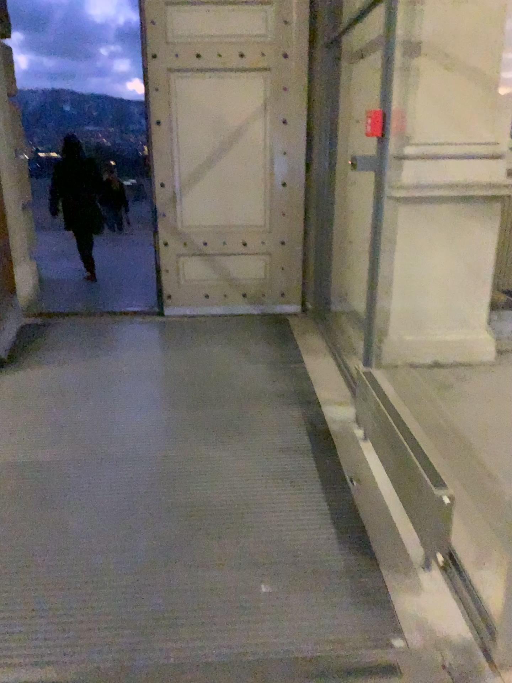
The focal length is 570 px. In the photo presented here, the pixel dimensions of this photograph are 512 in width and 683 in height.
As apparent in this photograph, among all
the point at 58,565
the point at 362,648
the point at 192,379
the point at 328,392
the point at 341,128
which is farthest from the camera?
the point at 341,128

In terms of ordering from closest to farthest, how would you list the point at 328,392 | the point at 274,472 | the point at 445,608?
the point at 445,608 → the point at 274,472 → the point at 328,392

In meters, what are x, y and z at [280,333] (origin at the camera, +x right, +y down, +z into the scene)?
(0.21, 0.00, 4.64)

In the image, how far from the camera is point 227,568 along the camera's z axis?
7.11ft

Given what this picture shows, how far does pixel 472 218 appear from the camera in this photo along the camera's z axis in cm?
399

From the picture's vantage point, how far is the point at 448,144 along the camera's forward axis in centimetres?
385

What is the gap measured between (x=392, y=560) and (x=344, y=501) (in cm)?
40

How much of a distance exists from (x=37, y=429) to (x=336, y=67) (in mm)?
3523

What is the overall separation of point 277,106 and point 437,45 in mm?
1593

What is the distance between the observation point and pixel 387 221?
12.9 feet

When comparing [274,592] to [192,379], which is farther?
[192,379]

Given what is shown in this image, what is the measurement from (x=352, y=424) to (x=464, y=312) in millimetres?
1559

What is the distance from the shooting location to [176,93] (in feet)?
16.0

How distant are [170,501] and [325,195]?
323 centimetres

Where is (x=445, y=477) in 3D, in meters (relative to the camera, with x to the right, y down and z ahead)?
(0.90, 0.68, 2.68)

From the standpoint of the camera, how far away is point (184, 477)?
8.98 ft

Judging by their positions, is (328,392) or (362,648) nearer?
(362,648)

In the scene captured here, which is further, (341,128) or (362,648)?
(341,128)

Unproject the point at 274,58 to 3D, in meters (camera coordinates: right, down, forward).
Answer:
(0.17, -2.35, 4.85)

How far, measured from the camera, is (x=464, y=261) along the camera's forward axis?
13.4 ft

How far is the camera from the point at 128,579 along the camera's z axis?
2.11 metres

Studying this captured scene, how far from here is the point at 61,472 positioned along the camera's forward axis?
278 centimetres

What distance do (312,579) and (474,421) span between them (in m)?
1.65
